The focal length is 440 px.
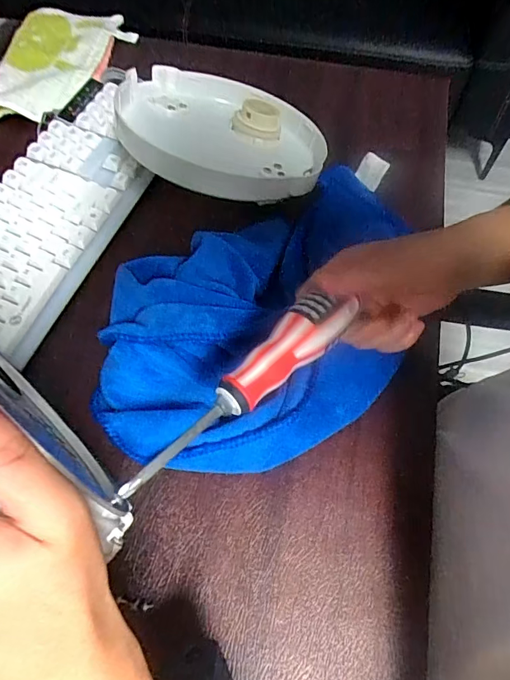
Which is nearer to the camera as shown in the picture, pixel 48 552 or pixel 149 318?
pixel 48 552

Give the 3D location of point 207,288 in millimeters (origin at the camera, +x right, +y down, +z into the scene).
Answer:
(-38, -41, 353)

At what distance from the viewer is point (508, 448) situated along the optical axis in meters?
0.261

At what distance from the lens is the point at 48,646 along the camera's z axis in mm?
148

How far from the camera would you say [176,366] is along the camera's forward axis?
34.1 centimetres

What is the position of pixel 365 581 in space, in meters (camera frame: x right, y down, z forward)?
(0.075, 0.164, 0.301)

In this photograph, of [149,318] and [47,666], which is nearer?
[47,666]

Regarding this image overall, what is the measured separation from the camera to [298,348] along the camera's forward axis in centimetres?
26.2

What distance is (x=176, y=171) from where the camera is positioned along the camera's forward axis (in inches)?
14.45

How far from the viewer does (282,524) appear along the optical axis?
318 millimetres

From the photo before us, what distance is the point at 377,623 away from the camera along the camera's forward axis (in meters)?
0.290

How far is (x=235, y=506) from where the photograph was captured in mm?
324

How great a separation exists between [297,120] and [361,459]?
1.218ft

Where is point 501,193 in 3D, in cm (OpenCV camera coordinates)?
(94.5, -56.1, 169.9)

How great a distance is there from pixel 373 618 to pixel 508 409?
162 mm

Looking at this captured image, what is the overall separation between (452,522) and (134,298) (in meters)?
0.285

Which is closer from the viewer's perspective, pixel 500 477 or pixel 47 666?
pixel 47 666

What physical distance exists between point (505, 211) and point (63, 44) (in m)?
0.572

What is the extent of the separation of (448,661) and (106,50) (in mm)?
718

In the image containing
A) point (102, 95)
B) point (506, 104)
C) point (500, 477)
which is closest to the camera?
point (500, 477)

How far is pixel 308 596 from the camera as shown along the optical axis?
0.976 feet

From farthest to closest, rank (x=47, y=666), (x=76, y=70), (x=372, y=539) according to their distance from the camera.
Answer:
(x=76, y=70) > (x=372, y=539) > (x=47, y=666)

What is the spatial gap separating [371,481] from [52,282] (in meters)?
0.314
